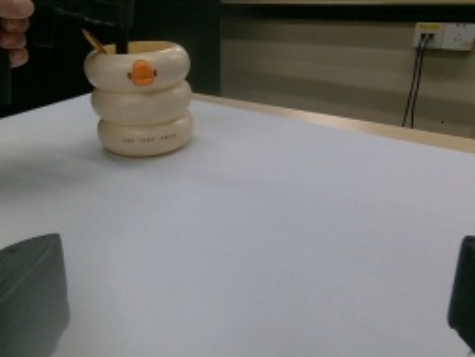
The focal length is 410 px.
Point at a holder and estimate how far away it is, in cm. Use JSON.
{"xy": [141, 98], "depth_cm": 37.6}
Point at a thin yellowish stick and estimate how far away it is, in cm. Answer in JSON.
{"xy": [94, 42], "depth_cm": 36.3}
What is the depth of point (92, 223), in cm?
30.6
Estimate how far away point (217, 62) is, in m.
1.484
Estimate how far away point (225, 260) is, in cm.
25.9
